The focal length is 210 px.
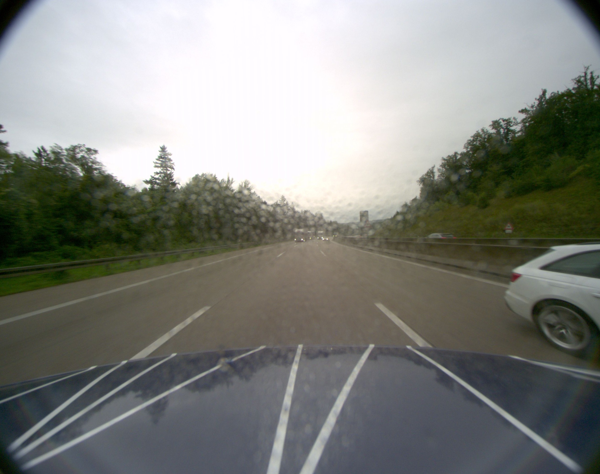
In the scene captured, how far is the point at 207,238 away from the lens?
30436 millimetres

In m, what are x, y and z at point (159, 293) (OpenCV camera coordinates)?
(-4.54, 1.72, 6.74)

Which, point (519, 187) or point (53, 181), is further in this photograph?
point (519, 187)

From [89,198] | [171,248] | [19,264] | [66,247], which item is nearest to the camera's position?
[19,264]

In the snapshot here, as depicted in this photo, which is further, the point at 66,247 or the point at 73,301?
the point at 66,247

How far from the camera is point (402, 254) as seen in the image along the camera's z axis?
14.4 m

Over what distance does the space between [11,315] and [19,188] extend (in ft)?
54.7

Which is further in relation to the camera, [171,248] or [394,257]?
[171,248]

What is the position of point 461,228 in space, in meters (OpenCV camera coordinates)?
(32.55, -2.16, 42.78)

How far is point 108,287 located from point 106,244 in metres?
10.8

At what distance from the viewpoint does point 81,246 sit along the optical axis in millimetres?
14636

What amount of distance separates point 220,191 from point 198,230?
1755 cm

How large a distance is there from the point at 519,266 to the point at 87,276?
48.5 feet

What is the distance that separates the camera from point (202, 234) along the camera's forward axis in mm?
31003

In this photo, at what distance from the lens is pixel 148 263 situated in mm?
15032

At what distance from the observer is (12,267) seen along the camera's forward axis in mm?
10276

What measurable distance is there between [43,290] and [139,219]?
38.6 feet

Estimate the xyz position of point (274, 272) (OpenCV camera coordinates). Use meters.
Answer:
(-1.25, 1.57, 9.97)

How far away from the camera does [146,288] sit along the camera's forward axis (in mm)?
7490

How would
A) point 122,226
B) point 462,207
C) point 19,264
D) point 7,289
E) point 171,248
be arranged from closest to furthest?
point 7,289 → point 19,264 → point 122,226 → point 171,248 → point 462,207

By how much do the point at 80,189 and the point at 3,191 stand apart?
3919mm

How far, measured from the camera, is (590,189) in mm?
27744

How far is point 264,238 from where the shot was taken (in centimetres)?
5889
